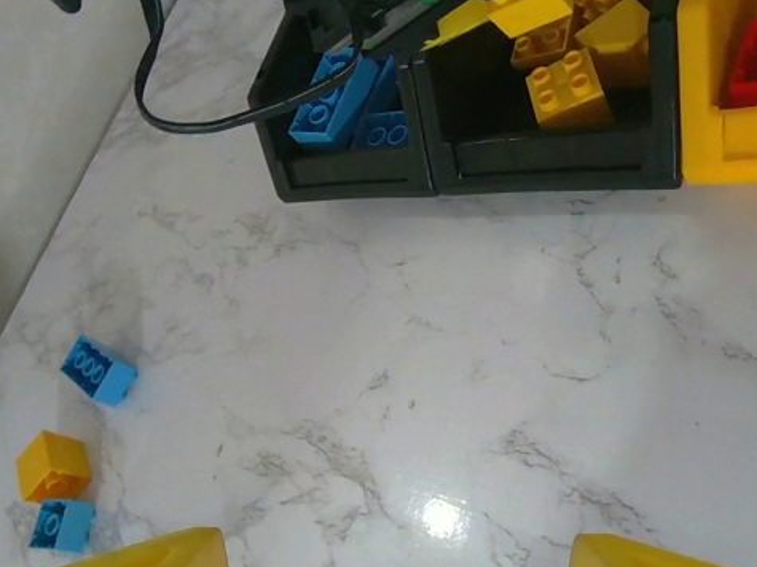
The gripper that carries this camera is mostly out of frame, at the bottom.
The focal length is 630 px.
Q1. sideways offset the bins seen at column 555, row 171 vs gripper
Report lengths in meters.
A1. right 0.071

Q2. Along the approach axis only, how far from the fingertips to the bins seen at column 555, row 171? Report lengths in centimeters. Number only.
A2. 22.1

